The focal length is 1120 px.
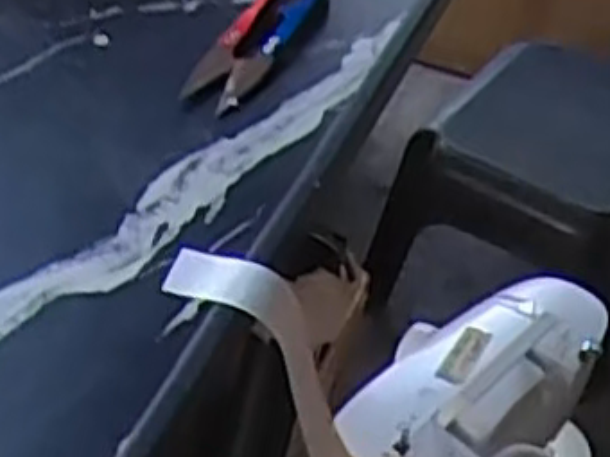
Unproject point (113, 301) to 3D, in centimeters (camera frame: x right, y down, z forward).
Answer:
(-5.4, 2.1, 31.8)

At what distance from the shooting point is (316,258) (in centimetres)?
38.0

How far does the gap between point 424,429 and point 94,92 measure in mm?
534

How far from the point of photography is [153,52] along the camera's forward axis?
1.342 ft

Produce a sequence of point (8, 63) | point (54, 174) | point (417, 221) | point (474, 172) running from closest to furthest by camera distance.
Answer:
point (54, 174) → point (8, 63) → point (474, 172) → point (417, 221)

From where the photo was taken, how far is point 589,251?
1.23m

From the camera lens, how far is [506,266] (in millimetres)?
1295

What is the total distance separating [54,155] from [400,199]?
3.488 ft

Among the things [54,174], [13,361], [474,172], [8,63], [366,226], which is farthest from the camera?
[366,226]

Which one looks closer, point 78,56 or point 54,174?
point 54,174

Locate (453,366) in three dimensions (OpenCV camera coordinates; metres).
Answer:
(0.120, 0.112, 0.915)

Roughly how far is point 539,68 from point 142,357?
102.6cm

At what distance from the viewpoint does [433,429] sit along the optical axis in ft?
2.82

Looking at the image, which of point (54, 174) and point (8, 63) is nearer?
point (54, 174)

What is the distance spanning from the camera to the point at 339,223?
1.53 metres

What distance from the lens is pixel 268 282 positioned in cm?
32.7

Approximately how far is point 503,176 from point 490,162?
0.02 meters

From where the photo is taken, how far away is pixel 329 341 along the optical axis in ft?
1.27

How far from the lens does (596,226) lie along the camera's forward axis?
1183 millimetres

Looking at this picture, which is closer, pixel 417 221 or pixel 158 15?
pixel 158 15

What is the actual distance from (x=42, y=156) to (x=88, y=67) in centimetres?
5.3

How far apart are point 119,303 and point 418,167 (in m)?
1.00

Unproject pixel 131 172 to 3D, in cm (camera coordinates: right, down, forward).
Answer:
(-5.5, -1.8, 35.8)
